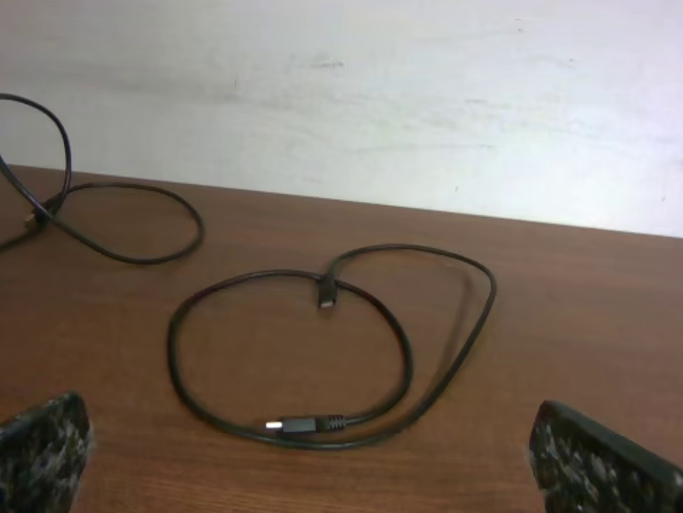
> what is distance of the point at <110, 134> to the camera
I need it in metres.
~0.597m
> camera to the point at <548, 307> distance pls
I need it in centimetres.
~45.8cm
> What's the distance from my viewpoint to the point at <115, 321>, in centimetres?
~37.2cm
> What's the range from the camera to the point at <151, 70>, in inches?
~21.9in
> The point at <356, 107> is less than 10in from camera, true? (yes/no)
No
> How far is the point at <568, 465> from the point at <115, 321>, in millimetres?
~366mm
